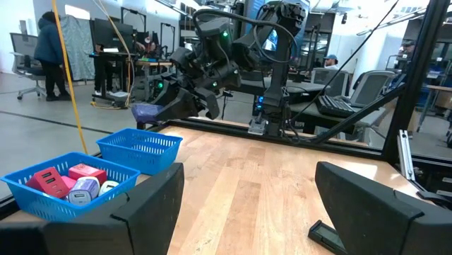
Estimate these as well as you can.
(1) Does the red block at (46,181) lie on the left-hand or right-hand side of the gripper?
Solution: Left.
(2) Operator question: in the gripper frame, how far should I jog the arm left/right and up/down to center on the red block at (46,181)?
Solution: 261 mm to the left and 117 mm down.
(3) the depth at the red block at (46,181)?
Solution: Roughly 311 mm.
